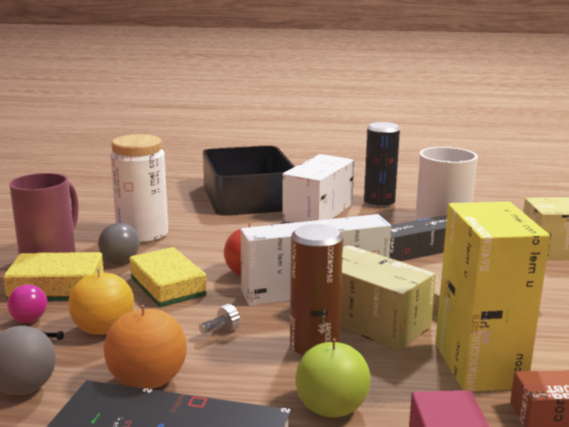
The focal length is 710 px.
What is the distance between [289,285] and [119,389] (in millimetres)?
273

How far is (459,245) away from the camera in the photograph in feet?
2.266

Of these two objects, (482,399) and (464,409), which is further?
(482,399)

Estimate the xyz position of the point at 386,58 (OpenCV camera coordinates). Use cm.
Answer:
(39.7, -60.5, 278.3)

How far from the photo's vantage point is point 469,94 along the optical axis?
82.69 inches

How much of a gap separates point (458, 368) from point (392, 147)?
1.670 feet

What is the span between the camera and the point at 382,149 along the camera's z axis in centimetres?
114.1

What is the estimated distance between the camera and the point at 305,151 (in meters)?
1.502

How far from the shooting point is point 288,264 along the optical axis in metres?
0.850

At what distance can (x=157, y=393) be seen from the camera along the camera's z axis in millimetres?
643

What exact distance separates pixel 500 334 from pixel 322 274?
7.02 inches

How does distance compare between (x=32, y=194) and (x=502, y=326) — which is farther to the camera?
(x=32, y=194)

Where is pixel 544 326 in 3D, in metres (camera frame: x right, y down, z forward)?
(0.296, 0.129, 0.812)

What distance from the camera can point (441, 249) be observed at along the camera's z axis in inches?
39.49

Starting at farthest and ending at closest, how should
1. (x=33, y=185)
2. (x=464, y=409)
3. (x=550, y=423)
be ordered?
(x=33, y=185)
(x=550, y=423)
(x=464, y=409)

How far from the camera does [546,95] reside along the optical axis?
6.877 ft

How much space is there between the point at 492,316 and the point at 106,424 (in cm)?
35.9

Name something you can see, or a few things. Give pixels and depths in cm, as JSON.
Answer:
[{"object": "can", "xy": [381, 165], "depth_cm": 114.9}, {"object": "ball", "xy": [27, 303], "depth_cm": 79.0}, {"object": "box", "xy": [385, 298], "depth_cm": 75.3}]
